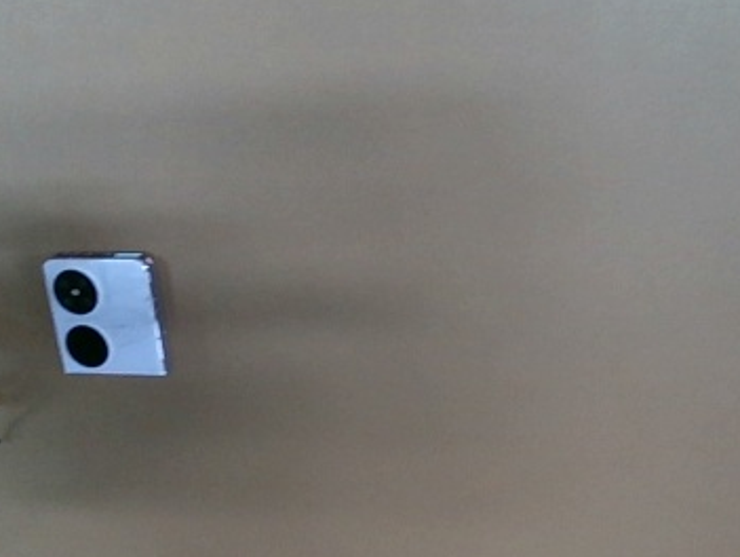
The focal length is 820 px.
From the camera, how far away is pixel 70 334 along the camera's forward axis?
0.570 meters

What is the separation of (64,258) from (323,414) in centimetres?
20.2

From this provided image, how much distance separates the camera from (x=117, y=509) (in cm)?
63.3

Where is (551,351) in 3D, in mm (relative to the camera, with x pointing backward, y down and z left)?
(-528, 48, -119)

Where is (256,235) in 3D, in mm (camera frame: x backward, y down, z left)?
(-541, -27, 73)

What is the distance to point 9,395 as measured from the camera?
24.24 inches

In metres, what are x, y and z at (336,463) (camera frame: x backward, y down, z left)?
(-0.585, 0.134, 0.024)

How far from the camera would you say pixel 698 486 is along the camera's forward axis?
54.0 centimetres

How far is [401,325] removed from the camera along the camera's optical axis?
1.779 feet

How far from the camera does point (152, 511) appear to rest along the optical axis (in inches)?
24.71

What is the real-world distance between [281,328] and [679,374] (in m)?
0.267

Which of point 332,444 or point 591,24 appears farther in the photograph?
point 332,444

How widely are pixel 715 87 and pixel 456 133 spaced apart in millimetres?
151

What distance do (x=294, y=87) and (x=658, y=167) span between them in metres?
0.223

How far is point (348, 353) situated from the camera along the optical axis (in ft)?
1.822

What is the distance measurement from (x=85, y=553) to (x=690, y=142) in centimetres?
54.3

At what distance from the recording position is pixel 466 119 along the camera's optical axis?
0.493 meters

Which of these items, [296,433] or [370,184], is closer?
[370,184]

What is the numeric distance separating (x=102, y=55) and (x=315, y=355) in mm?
229

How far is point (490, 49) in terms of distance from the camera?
0.478 m

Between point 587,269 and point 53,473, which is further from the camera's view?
point 53,473

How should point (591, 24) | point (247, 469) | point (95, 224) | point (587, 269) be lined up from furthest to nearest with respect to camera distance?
point (247, 469)
point (95, 224)
point (587, 269)
point (591, 24)

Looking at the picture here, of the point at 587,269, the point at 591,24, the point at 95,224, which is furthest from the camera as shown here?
the point at 95,224
